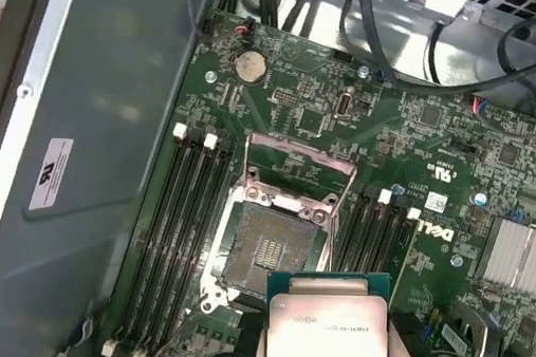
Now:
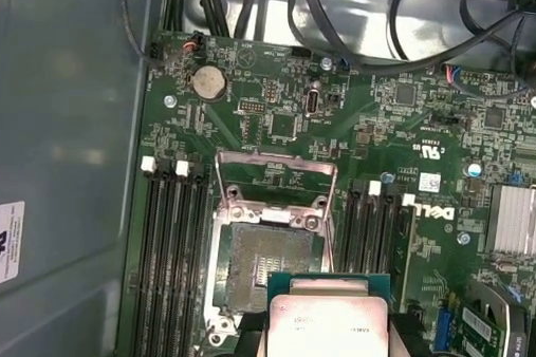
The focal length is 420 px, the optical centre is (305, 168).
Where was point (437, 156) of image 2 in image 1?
[448, 179]
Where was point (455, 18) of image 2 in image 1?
[491, 54]
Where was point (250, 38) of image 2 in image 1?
[296, 33]
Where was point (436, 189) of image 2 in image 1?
[440, 210]
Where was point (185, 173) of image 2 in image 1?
[212, 146]
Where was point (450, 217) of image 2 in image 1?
[449, 238]
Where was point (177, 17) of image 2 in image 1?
[232, 0]
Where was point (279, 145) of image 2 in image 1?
[304, 138]
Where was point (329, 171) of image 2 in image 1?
[348, 172]
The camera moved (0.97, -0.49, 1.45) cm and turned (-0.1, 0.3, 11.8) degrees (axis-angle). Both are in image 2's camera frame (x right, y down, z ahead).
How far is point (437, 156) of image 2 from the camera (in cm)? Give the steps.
Same point in image 1: (448, 179)
Lens distortion: small
Without the rotation = (448, 179) rotated by (0.1, -0.3, -11.8) degrees = (445, 149)
Parallax in x = 445 − 437 = 8 px, too small to triangulate
Estimated depth ≈ 26.7 cm
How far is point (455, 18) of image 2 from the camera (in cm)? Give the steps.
Same point in image 1: (491, 54)
Lens distortion: small
Without the rotation = (491, 54) rotated by (0.1, -0.3, -11.8) degrees = (461, 18)
Parallax in x = 461 − 455 = 6 px, too small to triangulate
Estimated depth ≈ 27.9 cm
